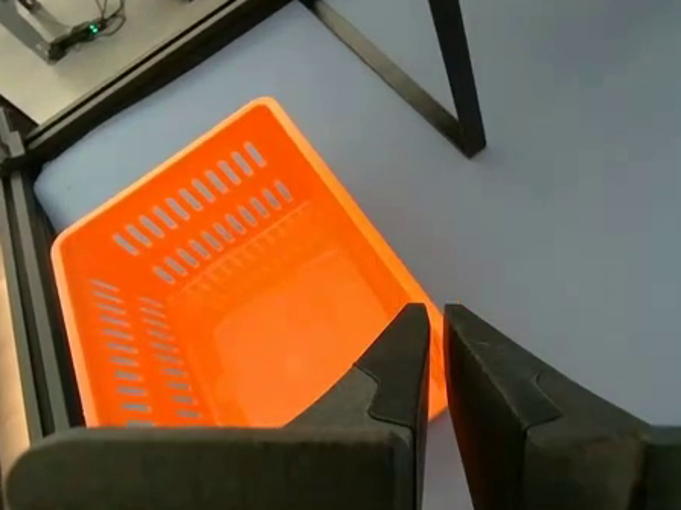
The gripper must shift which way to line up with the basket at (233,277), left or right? left
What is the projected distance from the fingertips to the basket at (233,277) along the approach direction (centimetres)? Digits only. 12
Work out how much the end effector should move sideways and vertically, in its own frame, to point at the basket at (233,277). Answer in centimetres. left 9, then down 4
